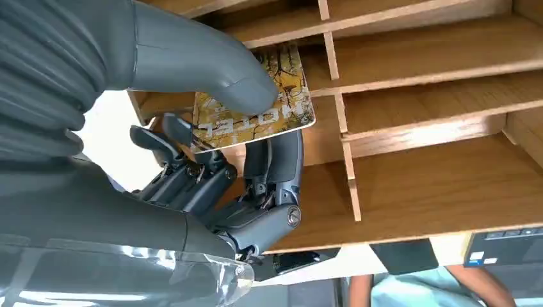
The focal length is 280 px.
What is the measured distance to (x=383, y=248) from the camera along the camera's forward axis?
0.43 m

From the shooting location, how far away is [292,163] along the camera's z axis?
0.13 metres

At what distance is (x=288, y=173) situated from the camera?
0.437 ft

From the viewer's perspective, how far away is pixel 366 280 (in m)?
0.79
